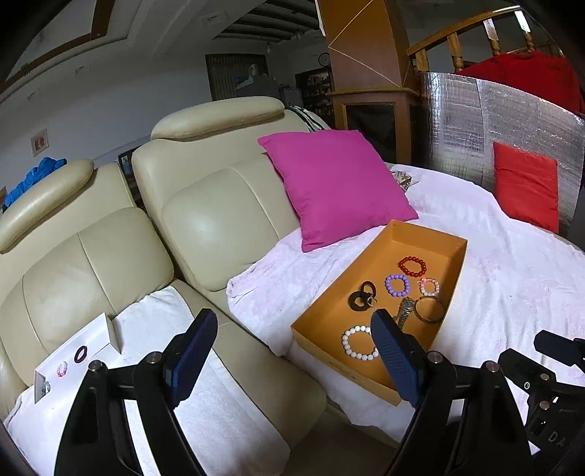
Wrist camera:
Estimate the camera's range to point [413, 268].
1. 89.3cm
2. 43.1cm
2.
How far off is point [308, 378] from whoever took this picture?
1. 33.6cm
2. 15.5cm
1.
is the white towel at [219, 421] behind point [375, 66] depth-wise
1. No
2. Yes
1.
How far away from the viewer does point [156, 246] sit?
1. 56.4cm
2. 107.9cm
1.
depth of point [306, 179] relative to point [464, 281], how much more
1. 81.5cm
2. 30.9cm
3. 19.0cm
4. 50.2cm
3.
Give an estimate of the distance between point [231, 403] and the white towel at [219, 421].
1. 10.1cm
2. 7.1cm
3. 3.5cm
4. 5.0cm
3.
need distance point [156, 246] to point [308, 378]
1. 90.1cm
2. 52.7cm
2.
